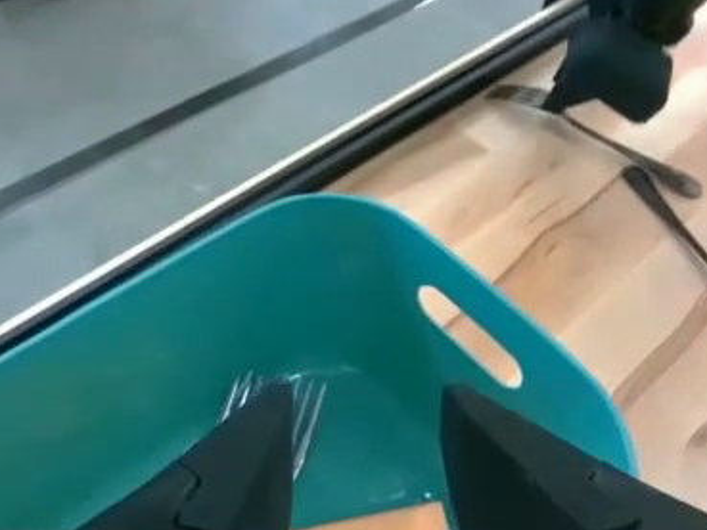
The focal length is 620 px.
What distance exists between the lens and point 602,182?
465 mm

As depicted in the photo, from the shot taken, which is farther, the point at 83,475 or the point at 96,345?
the point at 83,475

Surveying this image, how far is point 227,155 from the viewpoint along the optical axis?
168.2 cm

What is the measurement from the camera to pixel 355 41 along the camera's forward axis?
2029 mm

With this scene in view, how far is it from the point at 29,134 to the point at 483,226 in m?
1.648

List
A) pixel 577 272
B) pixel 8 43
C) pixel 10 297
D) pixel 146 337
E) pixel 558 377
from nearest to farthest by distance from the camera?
1. pixel 558 377
2. pixel 146 337
3. pixel 577 272
4. pixel 10 297
5. pixel 8 43

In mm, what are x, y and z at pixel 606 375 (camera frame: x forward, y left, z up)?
(368, -147, -65)

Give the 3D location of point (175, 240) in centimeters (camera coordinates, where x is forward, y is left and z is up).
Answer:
(39.6, 11.6, 1.6)

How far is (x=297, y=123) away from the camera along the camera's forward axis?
1.771 m

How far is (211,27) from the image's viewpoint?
2054 mm

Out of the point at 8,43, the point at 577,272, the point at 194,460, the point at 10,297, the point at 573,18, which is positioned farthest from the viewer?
the point at 8,43

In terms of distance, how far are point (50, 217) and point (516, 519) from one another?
1.649 metres

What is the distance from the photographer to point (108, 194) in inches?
61.94

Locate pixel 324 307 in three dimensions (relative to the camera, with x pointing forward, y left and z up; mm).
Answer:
(320, 15, -22)

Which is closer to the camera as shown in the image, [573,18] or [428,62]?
[573,18]

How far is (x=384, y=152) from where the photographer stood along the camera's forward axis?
0.474 m

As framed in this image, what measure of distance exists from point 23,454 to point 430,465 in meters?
0.194

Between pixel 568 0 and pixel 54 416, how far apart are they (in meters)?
0.552

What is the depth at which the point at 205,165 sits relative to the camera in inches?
65.06

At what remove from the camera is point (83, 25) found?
6.656 feet

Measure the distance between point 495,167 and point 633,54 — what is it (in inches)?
4.94

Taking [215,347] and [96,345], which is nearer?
[96,345]

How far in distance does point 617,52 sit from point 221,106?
1579mm
